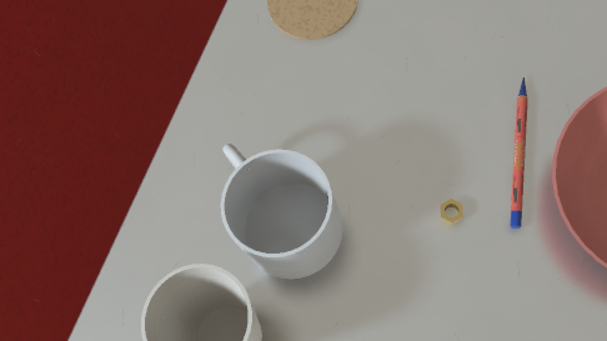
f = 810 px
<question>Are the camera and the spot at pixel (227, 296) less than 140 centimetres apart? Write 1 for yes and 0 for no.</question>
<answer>1</answer>
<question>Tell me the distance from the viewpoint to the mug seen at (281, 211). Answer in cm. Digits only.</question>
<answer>73.5</answer>
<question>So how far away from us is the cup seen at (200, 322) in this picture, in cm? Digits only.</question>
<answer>71.0</answer>
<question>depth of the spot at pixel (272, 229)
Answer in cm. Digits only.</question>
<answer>73.1</answer>
